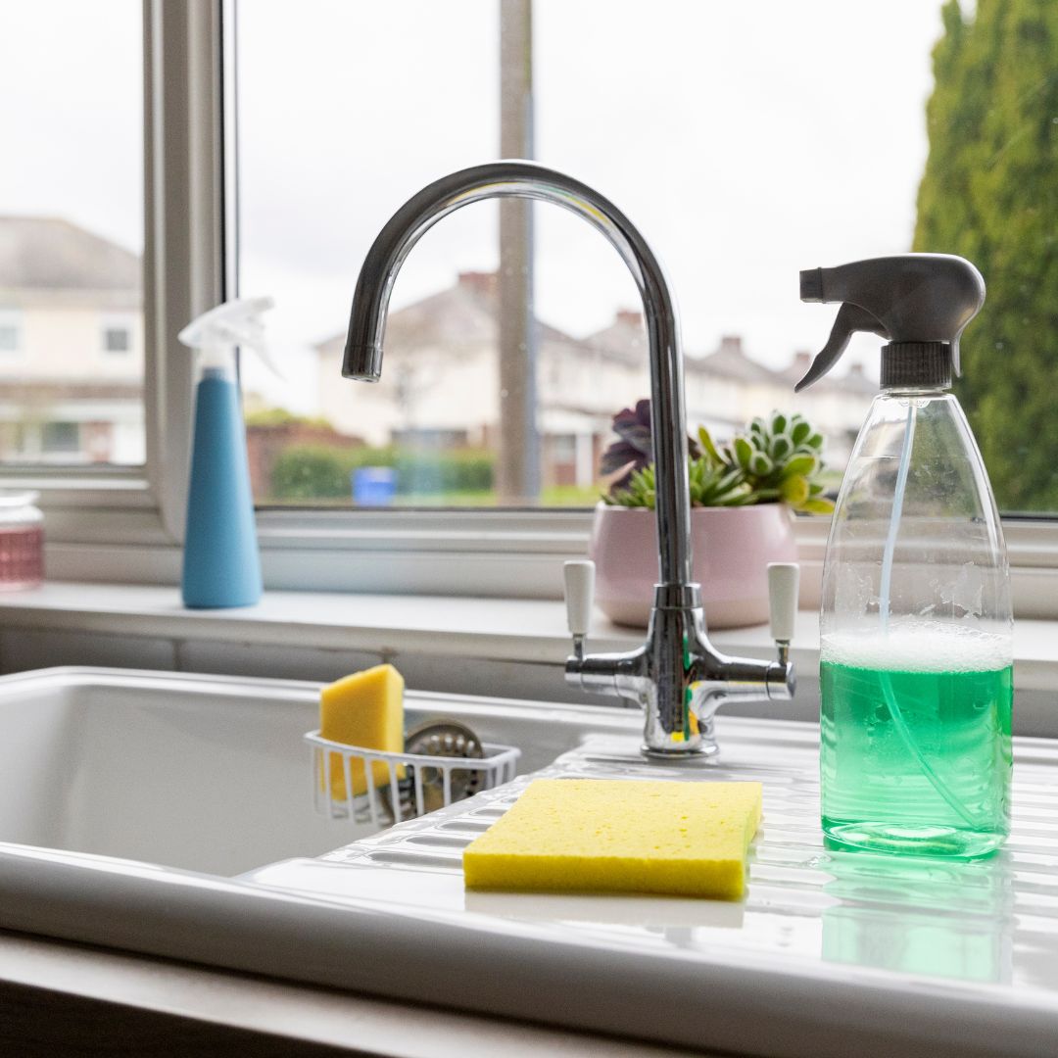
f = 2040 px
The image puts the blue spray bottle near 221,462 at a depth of 151.6 centimetres.
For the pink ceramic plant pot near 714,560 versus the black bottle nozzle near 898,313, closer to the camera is the black bottle nozzle.
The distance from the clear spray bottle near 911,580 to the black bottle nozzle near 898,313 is 12.4 centimetres.
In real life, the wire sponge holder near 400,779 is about 12.5 centimetres long.
